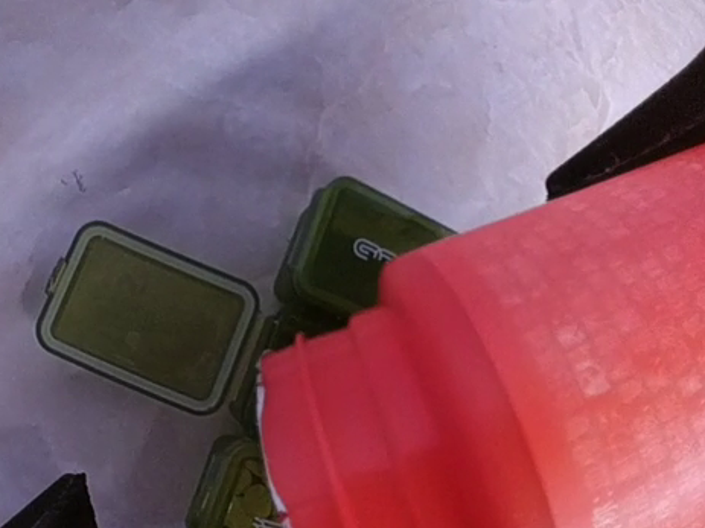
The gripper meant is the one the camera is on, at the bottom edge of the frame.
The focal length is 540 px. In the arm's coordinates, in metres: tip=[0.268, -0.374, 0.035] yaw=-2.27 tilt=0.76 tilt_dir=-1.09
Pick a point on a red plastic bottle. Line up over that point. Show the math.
Red plastic bottle: pixel (550, 419)
Spot straight below the gripper: (266, 477)
Offset right in the image ≈ -0.005 m, after correcting for the viewing angle (in raw pixels, the point is right of the landing spot)
Offset up in the image ≈ 0.022 m
Image right, in the arm's axes = (cos(yaw), sin(yaw)) = (cos(-2.27), sin(-2.27)) = (-0.644, -0.765)
Image up, in the arm's axes = (-sin(yaw), cos(yaw)) = (0.765, -0.644)
Move = offset right * image right + offset up * image up = -0.005 * (-0.644, -0.765) + 0.022 * (0.765, -0.644) = (0.020, -0.010) m
Goal = tip + move = (0.268, -0.374) + (0.020, -0.010) = (0.288, -0.384) m
Length of the move = sqrt(0.020^2 + (-0.010)^2) = 0.022 m
Lined up before moving (within 0.02 m)? 0.022 >= 0.02, so no
